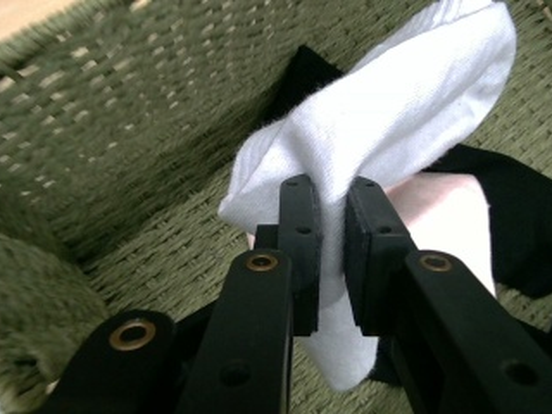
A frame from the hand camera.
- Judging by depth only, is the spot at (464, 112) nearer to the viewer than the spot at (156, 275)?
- yes
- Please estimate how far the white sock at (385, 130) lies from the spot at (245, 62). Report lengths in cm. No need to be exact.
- The white sock at (385, 130) and the spot at (245, 62) sit about 14 centimetres from each other.
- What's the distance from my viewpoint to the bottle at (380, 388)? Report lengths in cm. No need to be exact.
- No bottle in view, so I can't say.
